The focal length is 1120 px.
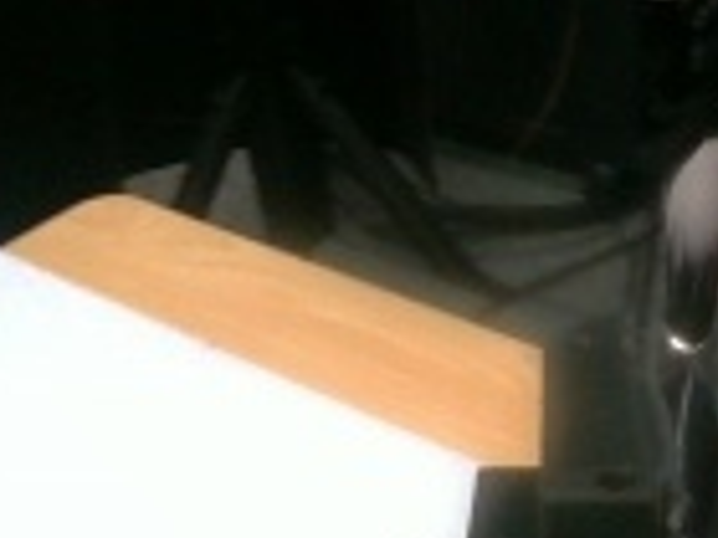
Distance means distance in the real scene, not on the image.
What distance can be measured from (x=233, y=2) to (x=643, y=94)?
0.627 metres

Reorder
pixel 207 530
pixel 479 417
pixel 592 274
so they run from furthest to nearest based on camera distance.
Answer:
pixel 592 274
pixel 479 417
pixel 207 530

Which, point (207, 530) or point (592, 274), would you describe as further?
point (592, 274)

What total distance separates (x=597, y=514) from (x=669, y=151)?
185.5 centimetres

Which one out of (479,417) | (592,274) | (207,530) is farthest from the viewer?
(592,274)

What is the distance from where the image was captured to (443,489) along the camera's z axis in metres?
0.446

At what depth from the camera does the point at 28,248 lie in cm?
68.7

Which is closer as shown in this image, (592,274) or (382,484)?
(382,484)

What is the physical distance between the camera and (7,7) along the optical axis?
1.281 m

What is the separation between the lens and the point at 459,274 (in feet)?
5.636

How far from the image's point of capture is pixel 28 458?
501 millimetres

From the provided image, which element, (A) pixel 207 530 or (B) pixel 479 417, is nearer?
(A) pixel 207 530

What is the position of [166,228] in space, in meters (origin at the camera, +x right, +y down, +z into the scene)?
(-0.108, -0.022, 0.688)

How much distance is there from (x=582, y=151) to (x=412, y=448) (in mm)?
1362

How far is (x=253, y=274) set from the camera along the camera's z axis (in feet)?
2.084

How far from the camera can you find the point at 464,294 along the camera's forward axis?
1697 millimetres

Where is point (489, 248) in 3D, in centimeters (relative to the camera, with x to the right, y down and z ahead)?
(21.4, -3.2, 179.5)

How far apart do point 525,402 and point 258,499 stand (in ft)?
0.440

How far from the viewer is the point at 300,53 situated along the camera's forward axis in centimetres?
165.9

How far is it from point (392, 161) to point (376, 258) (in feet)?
0.541

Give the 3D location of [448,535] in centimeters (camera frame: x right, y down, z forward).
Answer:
(3.5, 10.3, 42.4)

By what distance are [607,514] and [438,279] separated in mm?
1662

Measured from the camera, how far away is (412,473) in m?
0.457
